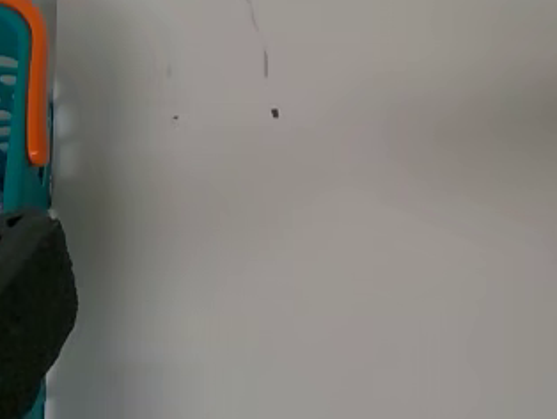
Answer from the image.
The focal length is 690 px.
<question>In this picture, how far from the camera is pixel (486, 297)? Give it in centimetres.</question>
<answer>35.5 centimetres from the camera.</answer>
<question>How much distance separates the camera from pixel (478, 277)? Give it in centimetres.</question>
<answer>The depth is 36.0 centimetres.</answer>
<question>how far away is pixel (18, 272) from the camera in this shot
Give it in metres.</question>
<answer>0.104 metres, roughly.</answer>
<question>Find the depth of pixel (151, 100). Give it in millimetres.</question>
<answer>I'd estimate 419 millimetres.</answer>
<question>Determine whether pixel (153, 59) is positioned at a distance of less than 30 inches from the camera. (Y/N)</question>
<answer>Y.</answer>
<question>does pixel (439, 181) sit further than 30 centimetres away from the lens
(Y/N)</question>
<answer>Y.</answer>
